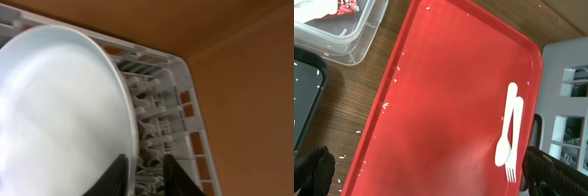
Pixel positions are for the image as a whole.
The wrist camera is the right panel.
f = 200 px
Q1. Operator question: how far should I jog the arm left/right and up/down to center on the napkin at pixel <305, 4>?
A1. Left 5.9 inches, then up 2.3 inches.

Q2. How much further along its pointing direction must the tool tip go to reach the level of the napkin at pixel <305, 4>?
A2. 7.4 inches.

